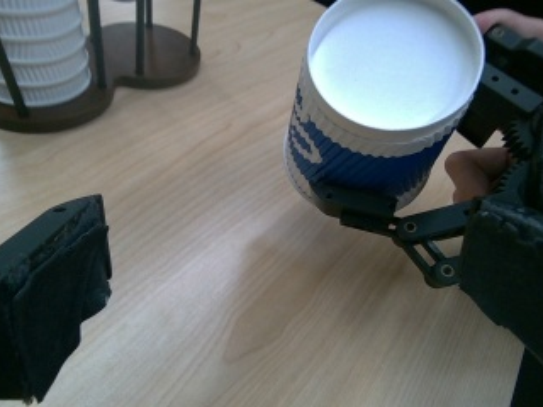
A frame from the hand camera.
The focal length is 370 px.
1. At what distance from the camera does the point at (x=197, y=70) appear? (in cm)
Approximately 36 centimeters.
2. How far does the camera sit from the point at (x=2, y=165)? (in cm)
Estimated at 23 centimeters.
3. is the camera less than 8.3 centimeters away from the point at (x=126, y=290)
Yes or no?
No.
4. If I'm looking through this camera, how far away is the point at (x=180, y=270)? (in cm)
It's about 21 centimeters away.
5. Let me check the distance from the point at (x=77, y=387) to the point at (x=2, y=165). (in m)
About 0.16 meters.
